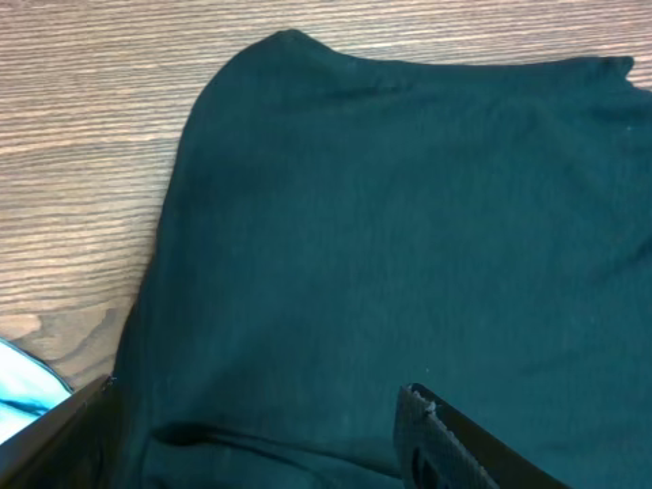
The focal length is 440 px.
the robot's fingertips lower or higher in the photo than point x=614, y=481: Higher
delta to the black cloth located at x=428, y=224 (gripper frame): Right 0.092m, then down 0.024m, then forward 0.152m
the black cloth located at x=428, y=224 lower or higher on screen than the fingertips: Higher
